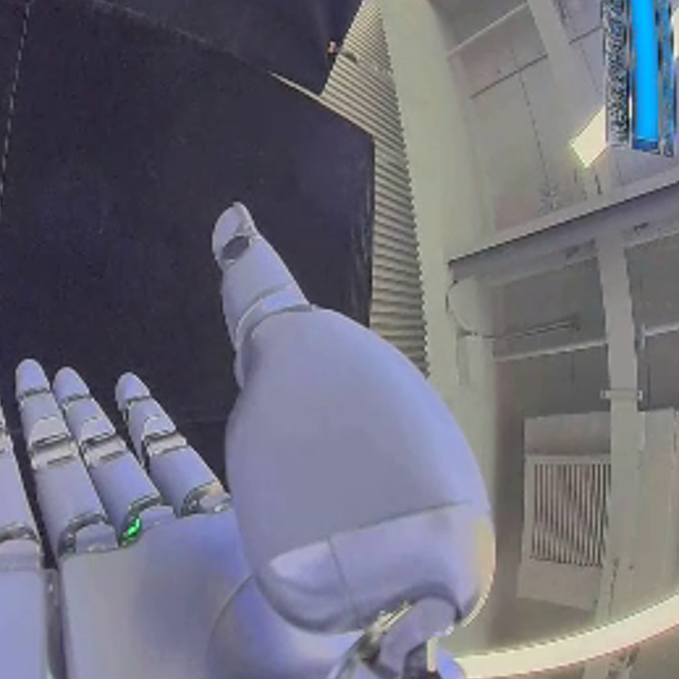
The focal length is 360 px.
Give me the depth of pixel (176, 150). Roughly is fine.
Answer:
748 mm
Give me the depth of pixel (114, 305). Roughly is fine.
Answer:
667 mm
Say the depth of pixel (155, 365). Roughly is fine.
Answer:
738 mm
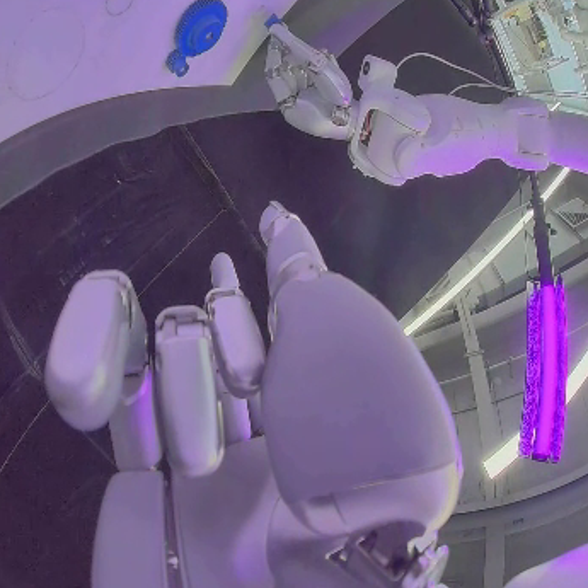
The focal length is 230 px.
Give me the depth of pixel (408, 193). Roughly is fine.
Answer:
1036 mm
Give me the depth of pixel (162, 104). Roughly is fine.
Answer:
245 mm
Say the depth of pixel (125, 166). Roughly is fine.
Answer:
610 mm
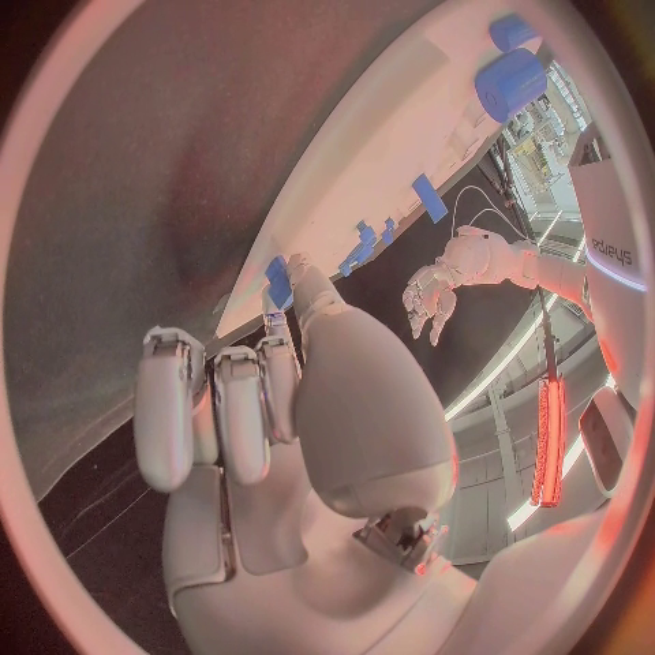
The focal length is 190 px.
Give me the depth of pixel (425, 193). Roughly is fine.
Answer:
126 mm
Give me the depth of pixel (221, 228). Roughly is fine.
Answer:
67 mm
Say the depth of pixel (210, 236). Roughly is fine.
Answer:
65 mm
